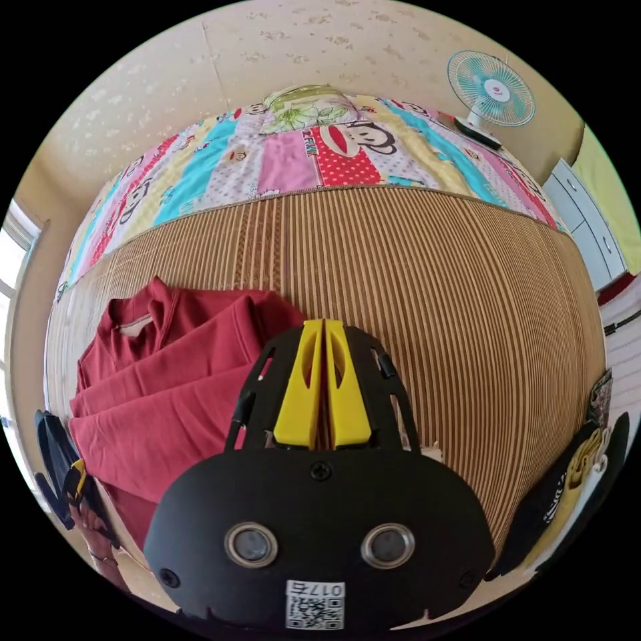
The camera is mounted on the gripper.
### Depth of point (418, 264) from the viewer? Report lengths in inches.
8.7 in.

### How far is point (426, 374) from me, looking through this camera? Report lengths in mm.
187 mm.

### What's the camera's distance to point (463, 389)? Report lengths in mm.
179 mm.

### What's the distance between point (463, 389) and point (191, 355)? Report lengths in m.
0.325 m.

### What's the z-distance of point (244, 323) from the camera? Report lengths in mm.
180 mm.

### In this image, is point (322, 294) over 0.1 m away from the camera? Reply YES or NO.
YES.

